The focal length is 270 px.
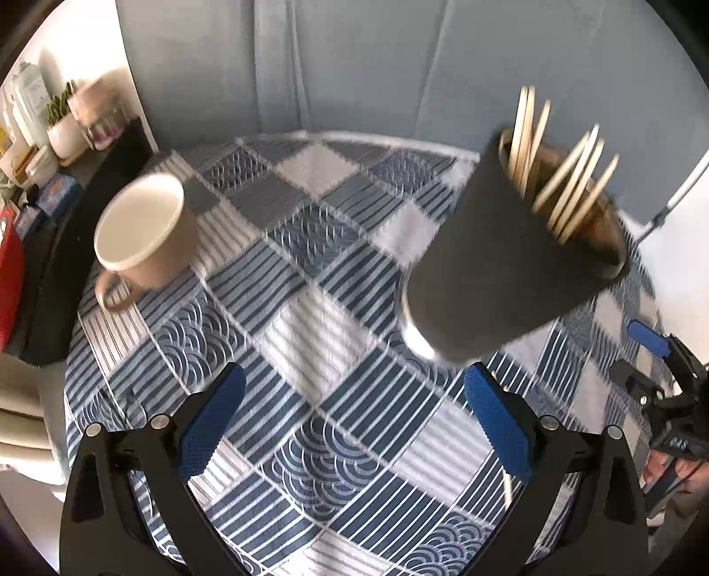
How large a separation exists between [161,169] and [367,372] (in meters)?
0.375

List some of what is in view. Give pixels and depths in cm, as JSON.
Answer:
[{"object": "beige mug", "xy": [146, 226], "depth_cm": 19.9}, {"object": "dark holder", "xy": [510, 248], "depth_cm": 10.7}, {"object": "worktop", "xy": [337, 337], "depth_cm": 22.2}, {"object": "blue checked tablecloth", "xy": [310, 248], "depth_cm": 25.5}]

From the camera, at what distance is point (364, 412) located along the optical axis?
0.198 m

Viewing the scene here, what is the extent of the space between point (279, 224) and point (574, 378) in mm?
376

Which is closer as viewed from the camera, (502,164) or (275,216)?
(502,164)

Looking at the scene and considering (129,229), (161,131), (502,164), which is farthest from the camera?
(161,131)

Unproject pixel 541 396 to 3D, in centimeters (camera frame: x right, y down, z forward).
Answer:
(19.4, 11.2, 21.6)

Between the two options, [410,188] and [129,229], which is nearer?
[129,229]

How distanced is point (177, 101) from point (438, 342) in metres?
0.423

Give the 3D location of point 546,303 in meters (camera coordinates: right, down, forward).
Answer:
(0.097, 0.008, 0.112)

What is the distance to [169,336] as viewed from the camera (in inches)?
7.88

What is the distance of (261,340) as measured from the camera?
8.35 inches

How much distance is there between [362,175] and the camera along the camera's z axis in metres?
0.309

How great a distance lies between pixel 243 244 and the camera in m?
0.249

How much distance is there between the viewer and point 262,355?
0.680 feet

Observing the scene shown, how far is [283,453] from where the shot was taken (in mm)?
175

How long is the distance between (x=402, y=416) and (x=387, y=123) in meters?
0.345

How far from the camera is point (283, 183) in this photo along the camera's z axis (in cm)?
28.9
